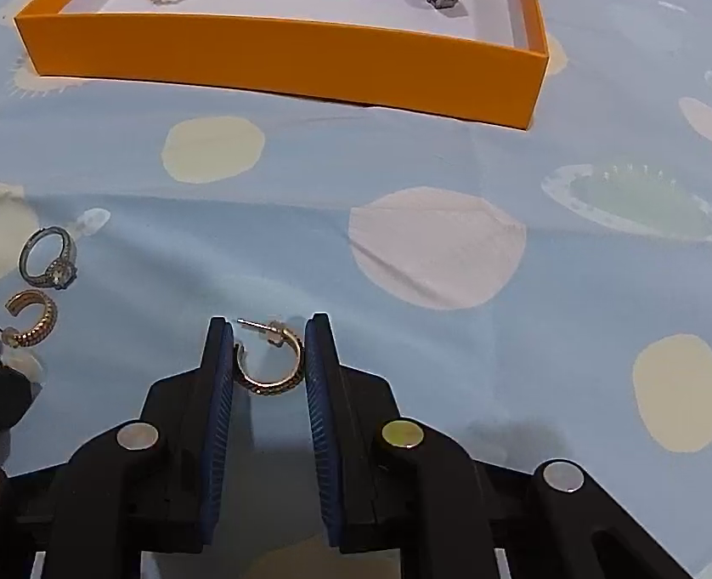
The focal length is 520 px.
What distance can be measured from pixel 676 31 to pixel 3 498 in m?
0.313

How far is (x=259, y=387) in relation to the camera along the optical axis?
124 mm

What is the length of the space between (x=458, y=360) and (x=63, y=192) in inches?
5.24

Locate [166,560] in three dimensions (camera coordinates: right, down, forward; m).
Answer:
(-0.039, 0.062, 0.101)

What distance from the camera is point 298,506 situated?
0.361 feet

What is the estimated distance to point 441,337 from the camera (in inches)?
5.18

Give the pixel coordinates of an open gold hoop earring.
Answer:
[268, 365]

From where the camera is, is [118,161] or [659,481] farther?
[118,161]

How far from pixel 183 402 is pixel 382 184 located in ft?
0.304

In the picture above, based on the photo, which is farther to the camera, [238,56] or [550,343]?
[238,56]

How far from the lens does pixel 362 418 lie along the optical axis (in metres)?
0.091

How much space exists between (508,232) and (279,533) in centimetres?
10.0

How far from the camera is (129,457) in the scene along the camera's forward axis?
0.073 meters

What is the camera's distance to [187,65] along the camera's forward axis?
172 millimetres

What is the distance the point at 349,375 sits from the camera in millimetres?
103

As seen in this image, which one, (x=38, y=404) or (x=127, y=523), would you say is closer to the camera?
(x=127, y=523)

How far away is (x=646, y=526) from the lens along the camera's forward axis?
0.105 metres

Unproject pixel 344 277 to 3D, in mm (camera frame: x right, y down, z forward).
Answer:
(-3, -3, 140)
